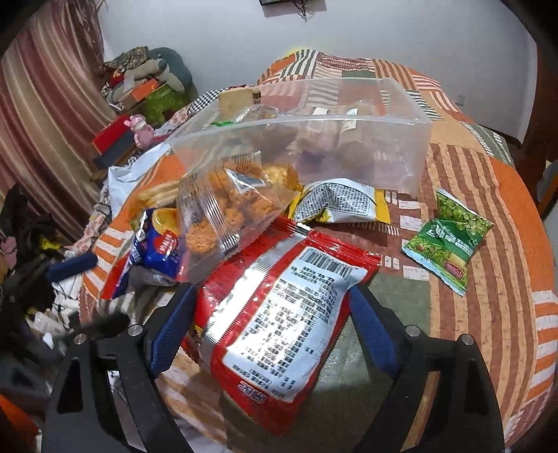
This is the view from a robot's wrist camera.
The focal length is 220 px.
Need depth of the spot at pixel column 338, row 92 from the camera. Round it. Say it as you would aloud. twenty-four centimetres
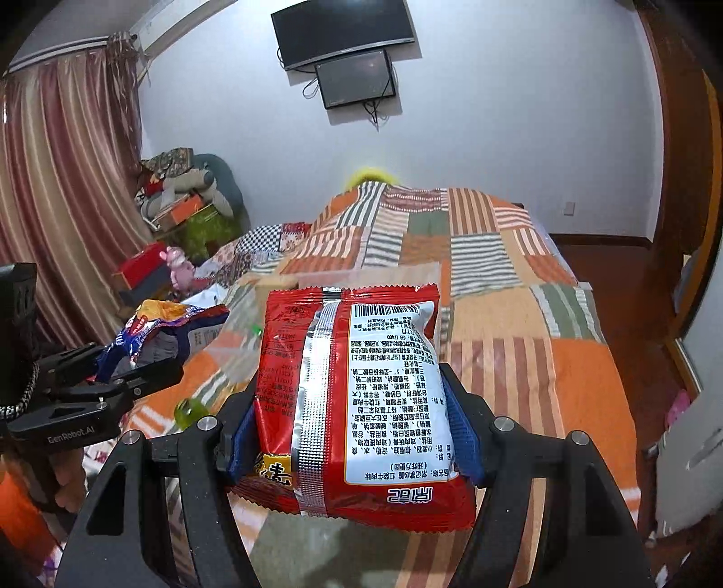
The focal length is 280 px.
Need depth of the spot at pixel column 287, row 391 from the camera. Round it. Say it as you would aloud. nine centimetres
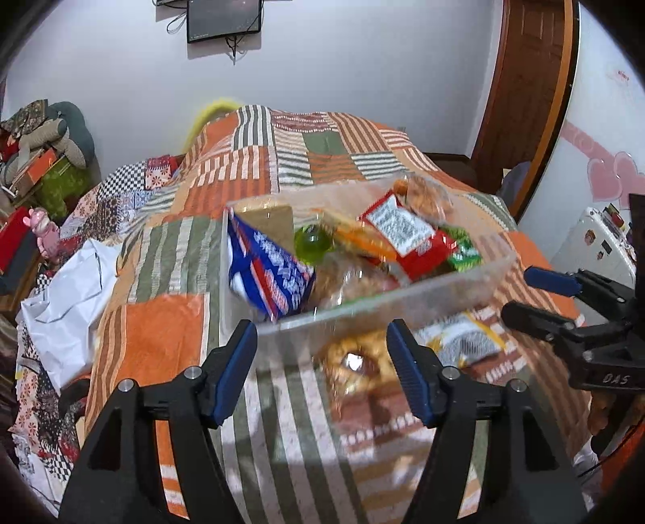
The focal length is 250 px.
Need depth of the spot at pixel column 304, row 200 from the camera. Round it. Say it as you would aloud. twenty-six centimetres
